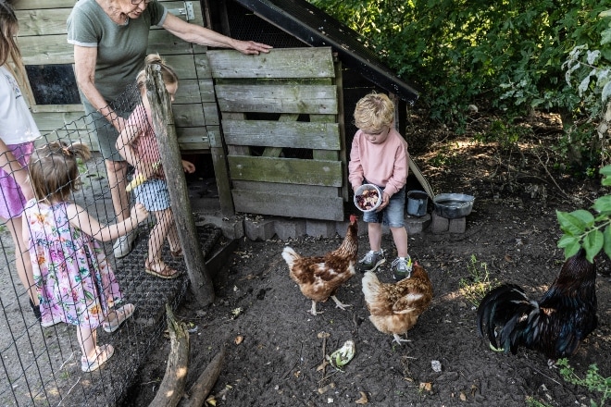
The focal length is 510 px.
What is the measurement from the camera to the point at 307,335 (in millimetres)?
3646

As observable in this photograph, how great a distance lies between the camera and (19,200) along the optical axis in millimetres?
3439

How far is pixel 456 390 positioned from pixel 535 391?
0.46 metres

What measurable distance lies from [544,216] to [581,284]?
6.54 feet

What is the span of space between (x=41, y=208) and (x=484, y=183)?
4.44 meters

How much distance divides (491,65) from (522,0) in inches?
23.4

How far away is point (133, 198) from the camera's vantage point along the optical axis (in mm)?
4426

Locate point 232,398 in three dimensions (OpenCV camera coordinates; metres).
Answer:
(-0.46, 1.23, 3.22)

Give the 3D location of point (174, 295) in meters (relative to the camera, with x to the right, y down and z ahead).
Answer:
(-1.02, 0.72, 3.97)

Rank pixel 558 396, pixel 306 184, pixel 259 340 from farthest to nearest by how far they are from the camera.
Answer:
pixel 306 184 > pixel 259 340 > pixel 558 396

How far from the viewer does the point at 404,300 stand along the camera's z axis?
10.7 feet

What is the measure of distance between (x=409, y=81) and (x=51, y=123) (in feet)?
12.3

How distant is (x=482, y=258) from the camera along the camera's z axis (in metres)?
4.33

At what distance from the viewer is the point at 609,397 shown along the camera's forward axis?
2.92 meters

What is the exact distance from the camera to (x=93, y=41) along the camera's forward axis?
11.9ft

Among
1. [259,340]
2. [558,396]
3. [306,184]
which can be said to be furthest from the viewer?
[306,184]

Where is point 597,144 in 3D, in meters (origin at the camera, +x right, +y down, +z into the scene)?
(2.97, -0.60, 5.17)

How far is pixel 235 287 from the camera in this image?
4.35 meters

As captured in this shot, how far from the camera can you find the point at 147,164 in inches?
151

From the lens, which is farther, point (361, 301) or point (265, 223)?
point (265, 223)

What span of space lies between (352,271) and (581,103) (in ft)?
9.59

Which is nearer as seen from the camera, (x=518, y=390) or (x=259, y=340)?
(x=518, y=390)
